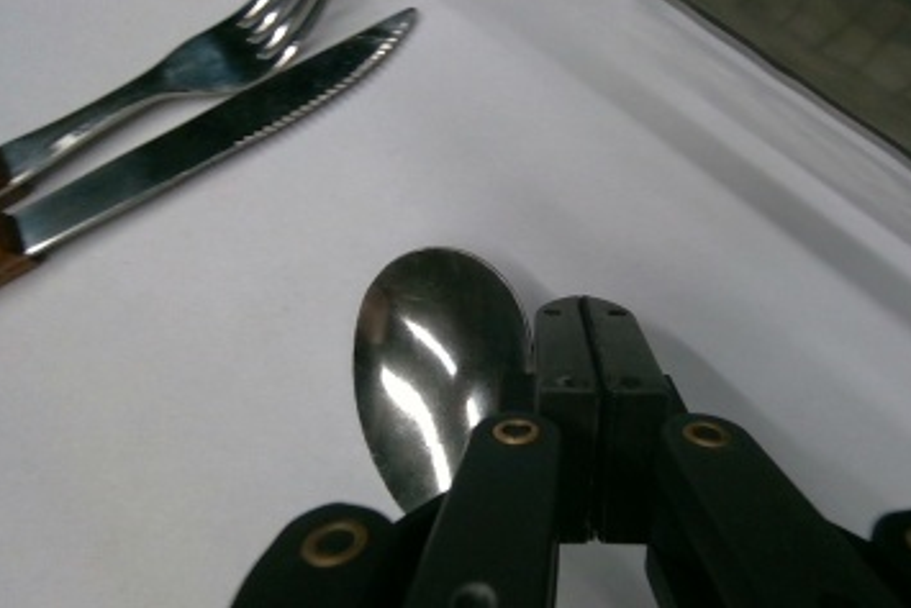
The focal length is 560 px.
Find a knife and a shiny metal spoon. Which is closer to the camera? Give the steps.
Knife: pixel (21, 234), depth ≈ 12.6 cm
Shiny metal spoon: pixel (442, 339), depth ≈ 9.0 cm
Compare the depths: 9.0 < 12.6
Closer to the camera: shiny metal spoon
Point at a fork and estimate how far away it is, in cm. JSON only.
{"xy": [245, 47], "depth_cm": 14.2}
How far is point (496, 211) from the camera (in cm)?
12.3
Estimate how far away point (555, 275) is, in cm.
11.8
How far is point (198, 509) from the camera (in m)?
0.109
